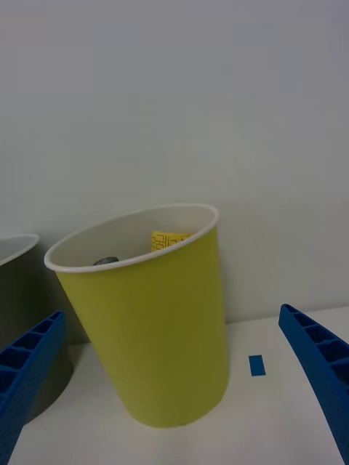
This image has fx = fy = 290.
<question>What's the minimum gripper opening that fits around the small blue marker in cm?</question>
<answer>1.8 cm</answer>
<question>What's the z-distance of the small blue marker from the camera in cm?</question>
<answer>40.2 cm</answer>
